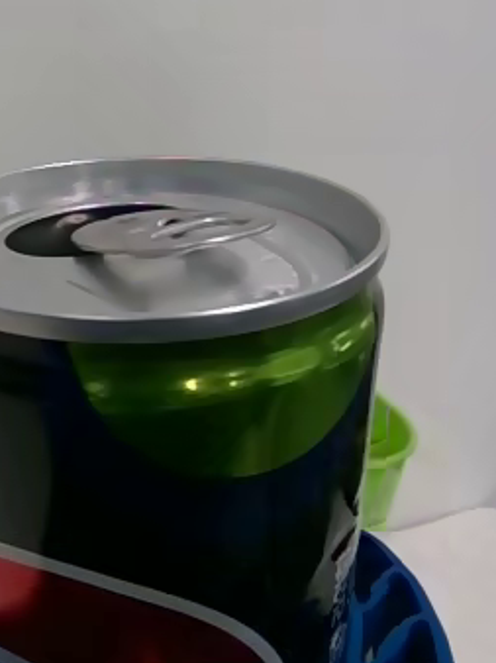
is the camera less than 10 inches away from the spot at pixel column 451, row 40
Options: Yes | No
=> No
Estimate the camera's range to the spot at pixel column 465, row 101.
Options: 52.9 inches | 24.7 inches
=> 24.7 inches
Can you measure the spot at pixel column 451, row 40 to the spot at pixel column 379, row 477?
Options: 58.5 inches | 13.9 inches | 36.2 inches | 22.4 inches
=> 13.9 inches
